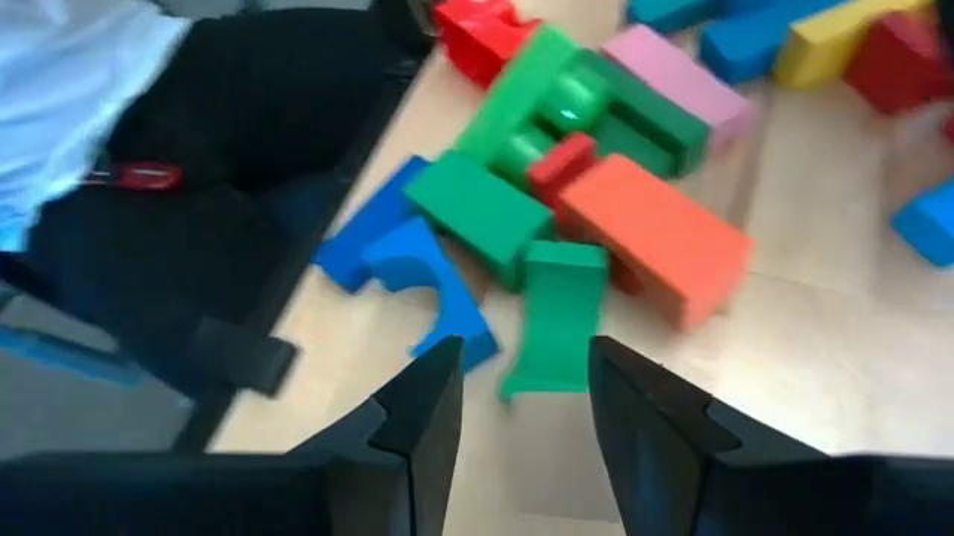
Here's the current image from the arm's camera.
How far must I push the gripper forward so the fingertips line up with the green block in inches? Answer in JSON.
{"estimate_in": 2.9}

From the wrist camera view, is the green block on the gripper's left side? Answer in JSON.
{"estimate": false}

